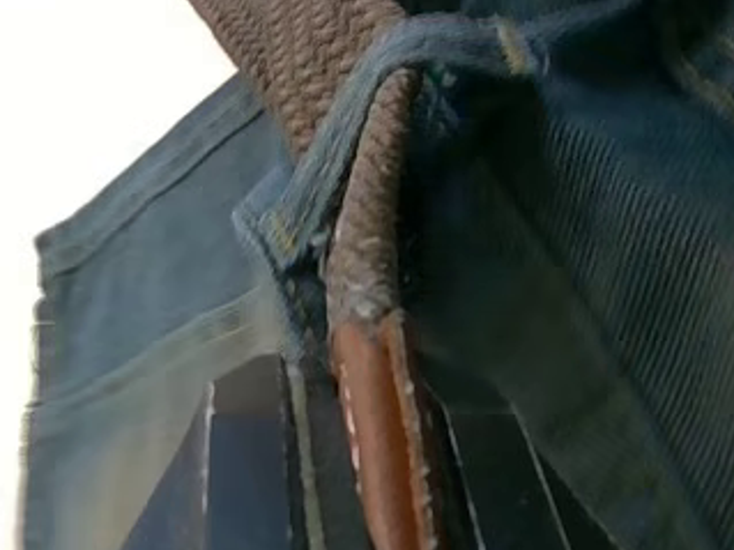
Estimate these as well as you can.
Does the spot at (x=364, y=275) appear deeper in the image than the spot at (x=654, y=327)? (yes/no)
no
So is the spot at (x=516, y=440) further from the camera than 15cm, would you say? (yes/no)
no
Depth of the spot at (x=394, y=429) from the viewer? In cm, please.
6.9
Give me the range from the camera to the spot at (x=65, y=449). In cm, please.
30.5
